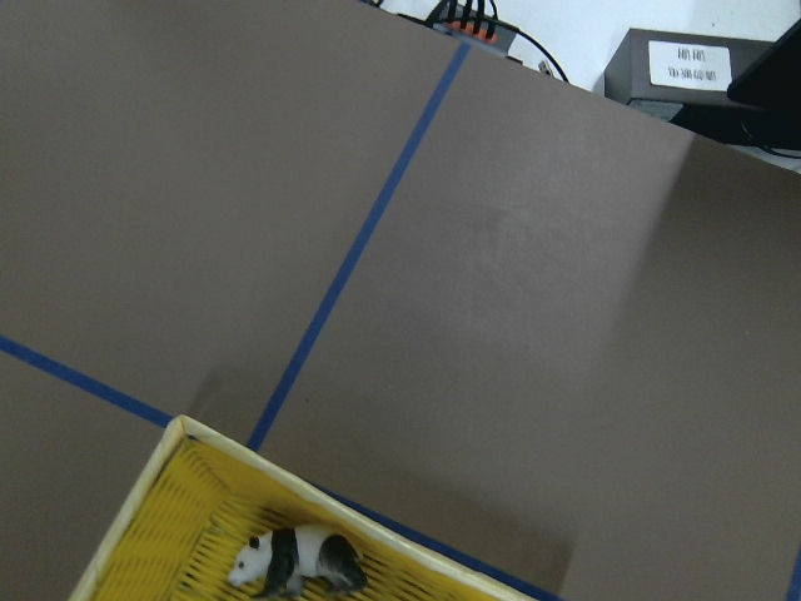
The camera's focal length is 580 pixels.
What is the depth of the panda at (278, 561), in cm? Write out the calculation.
Actual size ≈ 8.2 cm
Endpoints: (235, 564), (358, 558)
Apparent size = sqrt((358 - 235)^2 + (564 - 558)^2) = 123 px
Distance from the camera = focal length * actual size / apparent size = 580 * 8.2 / 123 = 38.7 cm
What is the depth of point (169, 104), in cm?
50.3
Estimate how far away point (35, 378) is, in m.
0.438
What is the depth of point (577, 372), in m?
0.458
